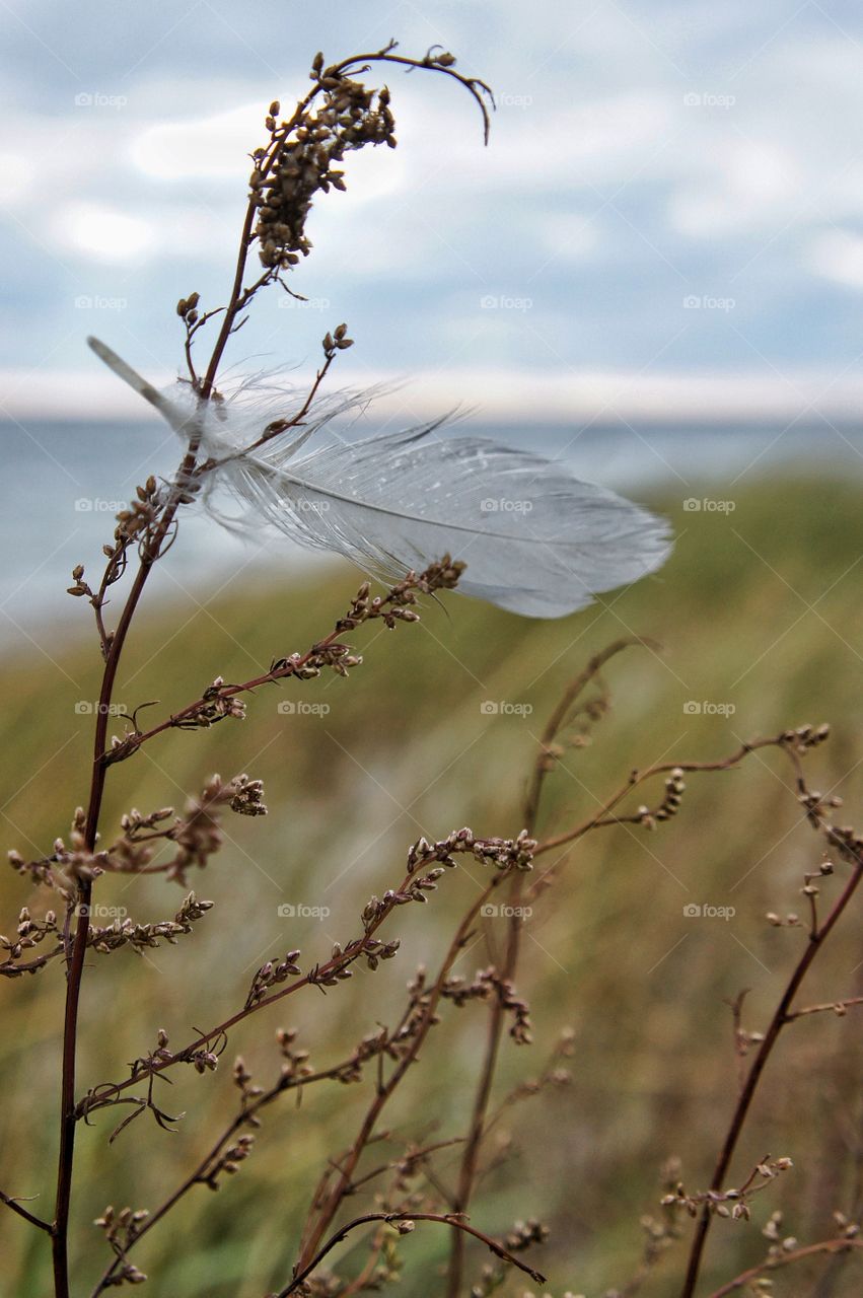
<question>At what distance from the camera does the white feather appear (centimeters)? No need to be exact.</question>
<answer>Maybe 23 centimeters.</answer>
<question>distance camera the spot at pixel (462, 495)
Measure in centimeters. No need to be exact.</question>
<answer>It's roughly 23 centimeters from the lens.</answer>
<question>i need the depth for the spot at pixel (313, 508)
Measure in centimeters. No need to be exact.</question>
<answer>It's 23 centimeters away.</answer>
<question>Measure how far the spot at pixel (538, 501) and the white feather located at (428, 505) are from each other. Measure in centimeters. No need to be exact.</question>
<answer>Best guess: 2 centimeters.</answer>
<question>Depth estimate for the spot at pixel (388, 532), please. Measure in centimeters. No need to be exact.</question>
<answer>23 centimeters, roughly.</answer>
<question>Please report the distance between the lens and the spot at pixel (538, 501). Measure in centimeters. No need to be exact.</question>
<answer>Close to 23 centimeters.</answer>
